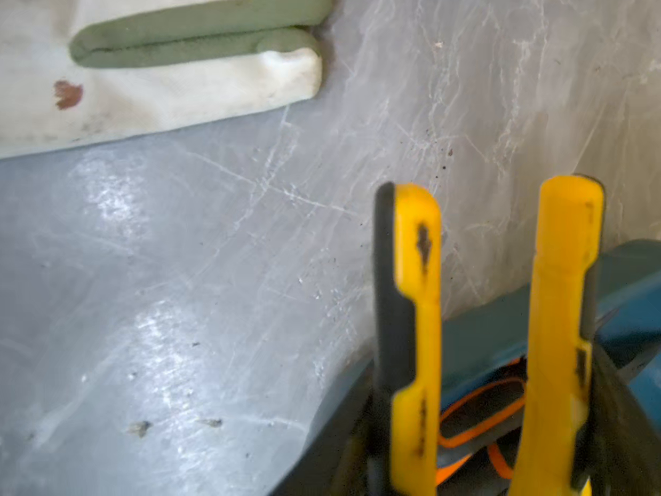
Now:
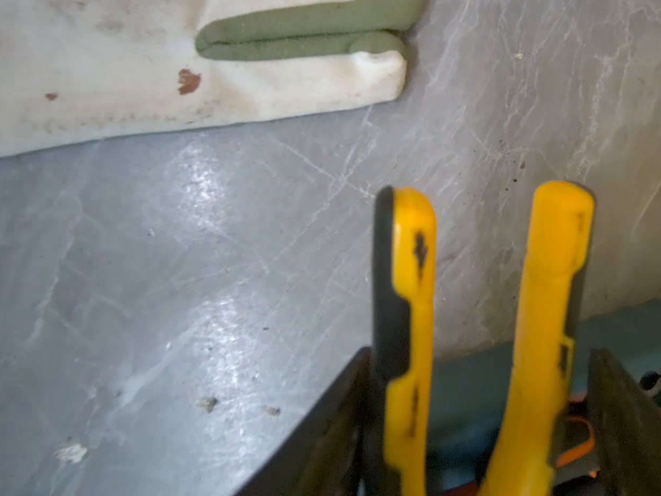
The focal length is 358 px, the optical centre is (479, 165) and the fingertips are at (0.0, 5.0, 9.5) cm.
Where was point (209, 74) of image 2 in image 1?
[92, 84]
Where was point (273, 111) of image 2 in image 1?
[176, 120]
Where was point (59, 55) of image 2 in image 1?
out of view
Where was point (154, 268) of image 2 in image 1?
[55, 300]
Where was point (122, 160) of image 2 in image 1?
out of view
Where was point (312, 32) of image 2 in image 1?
[211, 32]
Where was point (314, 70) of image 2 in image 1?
[219, 73]
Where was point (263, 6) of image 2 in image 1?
[149, 6]
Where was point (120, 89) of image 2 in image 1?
out of view
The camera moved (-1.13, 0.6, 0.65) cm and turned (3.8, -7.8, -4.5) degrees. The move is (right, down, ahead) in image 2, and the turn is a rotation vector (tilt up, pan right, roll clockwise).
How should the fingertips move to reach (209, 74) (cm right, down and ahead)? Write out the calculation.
In image 1: (92, 84)
Lens distortion: small
Corrected for the turn = (92, 84) rotated by (-3.8, 7.8, 4.5) degrees = (194, 92)
Shift in y = 92 - 74 = 18 px
Pixels from centre = 92 - 165 = -73 px
Depth = (focal length * move down - pixels from centre * move ahead) / shift = (358 * 0.6 - (-73) * 0.65) / 18 = (214.8 - (-47.45)) / 18 = 262.25 / 18 = 14.6 cm
Right of the camera ≈ -11.0 cm
Down from the camera ≈ -3.5 cm
From the fingertips = (right, down, depth) - fingertips = (-11.0, -3.5, 14.6) - (0.0, 5.0, 9.5) = (-11.0, -8.5, 5.1) cm
Would closing now pinch that exact spot? no
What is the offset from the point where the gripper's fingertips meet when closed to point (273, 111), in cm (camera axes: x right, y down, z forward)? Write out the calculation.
In image 1: (176, 120)
Lens distortion: small, but non-square pixels can throw off triangulation
Depth ≈ 15.5 cm
Right of the camera = (x - centre x) * depth / focal length = (273 - 479) * 15.5 / 358 = -8.9 cm
Down from the camera = (y - centre y) * depth / focal length = (111 - 165) * 15.5 / 358 = -2.3 cm
From the fingertips = (right, down, depth) - fingertips = (-8.9, -2.3, 15.5) - (0.0, 5.0, 9.5) = (-8.9, -7.3, 6.0) cm
Would closing now pinch that exact spot? no
